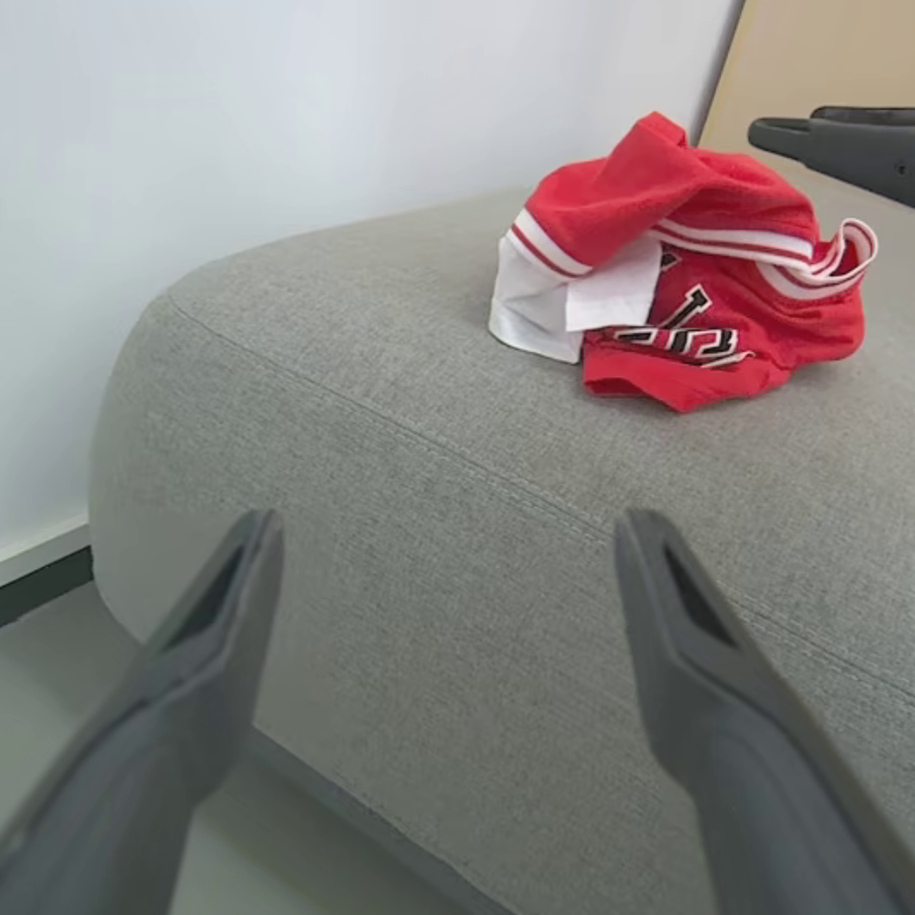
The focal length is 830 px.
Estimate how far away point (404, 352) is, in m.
0.430
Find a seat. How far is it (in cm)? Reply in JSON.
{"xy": [546, 543], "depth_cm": 37.6}
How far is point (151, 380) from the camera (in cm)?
45.8
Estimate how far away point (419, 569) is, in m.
0.396
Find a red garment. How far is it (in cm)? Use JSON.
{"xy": [690, 266], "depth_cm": 43.2}
